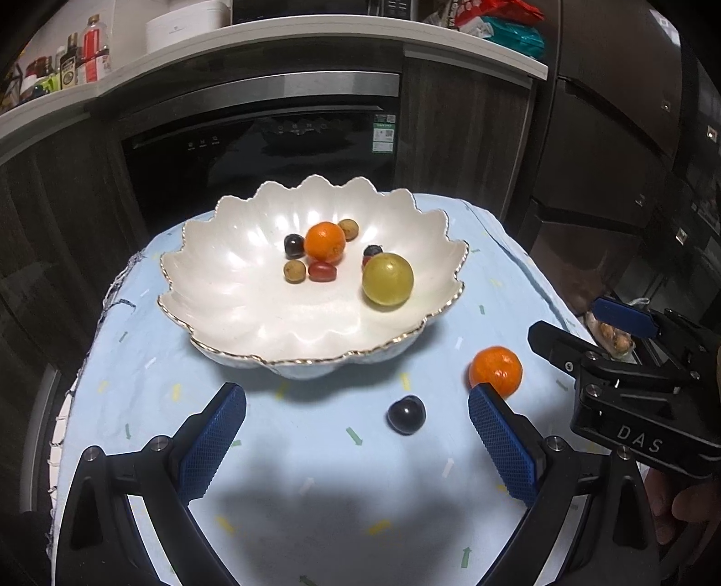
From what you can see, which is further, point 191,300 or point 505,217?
point 505,217

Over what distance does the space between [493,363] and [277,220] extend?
290 millimetres

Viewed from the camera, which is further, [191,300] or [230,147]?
[230,147]

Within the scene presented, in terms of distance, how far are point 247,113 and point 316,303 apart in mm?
418

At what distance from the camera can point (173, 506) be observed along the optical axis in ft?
0.125

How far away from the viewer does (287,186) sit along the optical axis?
54.3 cm

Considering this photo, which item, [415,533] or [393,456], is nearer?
[415,533]

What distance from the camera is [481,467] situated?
0.508ft

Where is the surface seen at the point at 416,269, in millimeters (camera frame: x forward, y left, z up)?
(286, -58, 25)

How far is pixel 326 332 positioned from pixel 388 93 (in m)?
0.466

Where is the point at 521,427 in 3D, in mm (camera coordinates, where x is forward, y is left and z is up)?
(70, -51, -42)

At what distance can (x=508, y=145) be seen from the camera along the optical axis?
0.532 m

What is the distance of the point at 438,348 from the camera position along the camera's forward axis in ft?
0.767

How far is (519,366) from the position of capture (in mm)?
184

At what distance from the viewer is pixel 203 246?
0.265m

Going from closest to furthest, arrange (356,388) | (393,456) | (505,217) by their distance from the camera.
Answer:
(393,456) < (356,388) < (505,217)

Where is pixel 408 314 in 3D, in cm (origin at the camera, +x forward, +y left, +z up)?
(24.1, -4.2, -1.8)

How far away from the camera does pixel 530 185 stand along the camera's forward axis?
56.4 cm

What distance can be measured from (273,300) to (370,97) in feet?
1.414

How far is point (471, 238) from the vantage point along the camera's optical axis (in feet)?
1.203

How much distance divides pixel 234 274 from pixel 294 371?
0.578 feet

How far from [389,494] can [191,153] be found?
61.8 centimetres

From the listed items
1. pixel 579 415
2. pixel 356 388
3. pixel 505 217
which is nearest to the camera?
pixel 579 415
